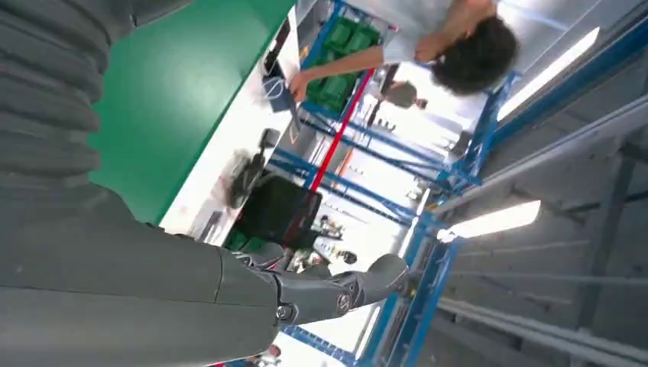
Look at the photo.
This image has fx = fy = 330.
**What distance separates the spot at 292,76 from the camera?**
The spot at 292,76 sits about 122.2cm away.

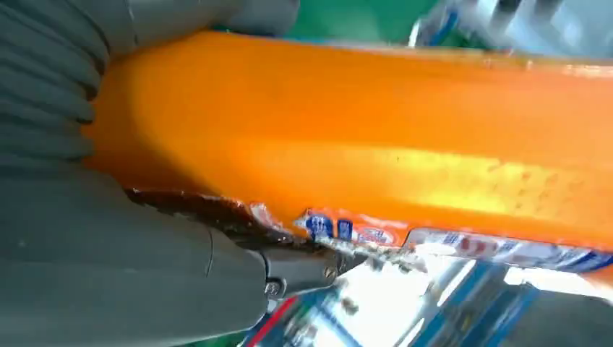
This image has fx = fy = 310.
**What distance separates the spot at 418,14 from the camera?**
The spot at 418,14 sits about 83.0cm away.

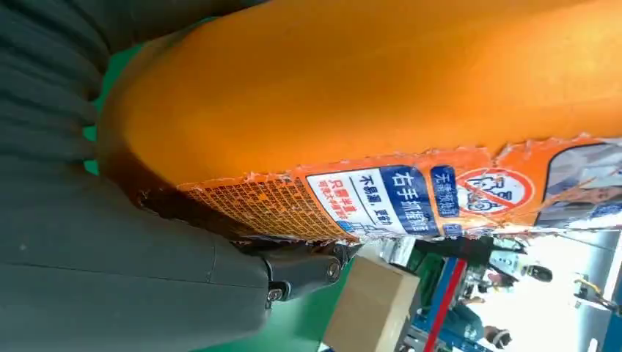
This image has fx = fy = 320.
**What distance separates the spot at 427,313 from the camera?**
The spot at 427,313 sits about 233.1cm away.

